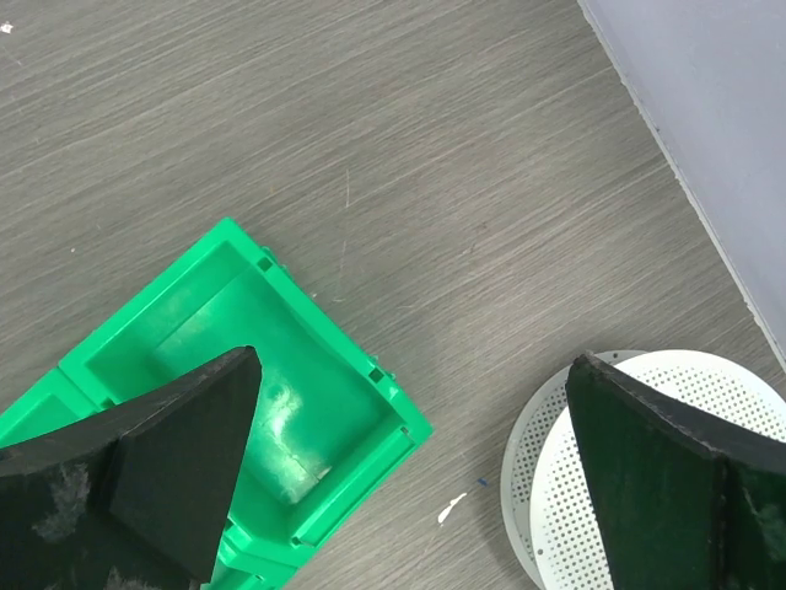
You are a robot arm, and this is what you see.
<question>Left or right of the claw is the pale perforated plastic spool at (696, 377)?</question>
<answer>right</answer>
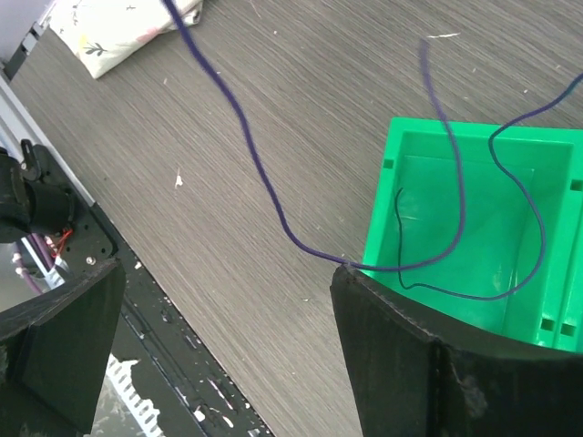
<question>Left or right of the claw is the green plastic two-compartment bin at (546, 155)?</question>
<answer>right</answer>
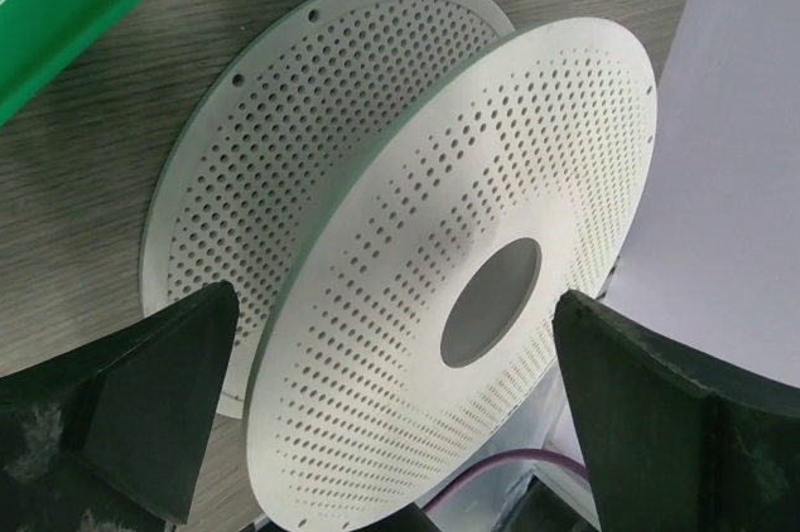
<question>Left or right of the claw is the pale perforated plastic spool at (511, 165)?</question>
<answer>right</answer>
